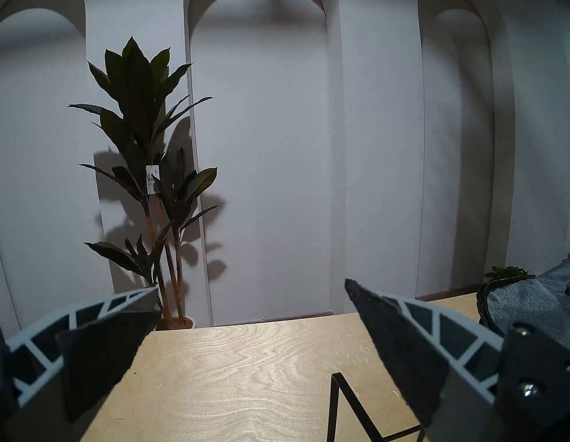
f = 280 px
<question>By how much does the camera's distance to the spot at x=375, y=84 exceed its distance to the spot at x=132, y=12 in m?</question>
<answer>0.34 m.</answer>
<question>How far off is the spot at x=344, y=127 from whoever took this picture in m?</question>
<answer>1.50 m.</answer>
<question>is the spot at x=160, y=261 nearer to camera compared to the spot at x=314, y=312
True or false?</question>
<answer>True.</answer>
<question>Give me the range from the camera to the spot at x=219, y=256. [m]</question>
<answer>1.69 m.</answer>
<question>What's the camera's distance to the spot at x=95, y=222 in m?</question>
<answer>1.46 m.</answer>
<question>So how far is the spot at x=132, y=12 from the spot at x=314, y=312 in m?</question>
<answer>2.01 m.</answer>
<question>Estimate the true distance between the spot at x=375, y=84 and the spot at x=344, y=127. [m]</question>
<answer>0.29 m.</answer>
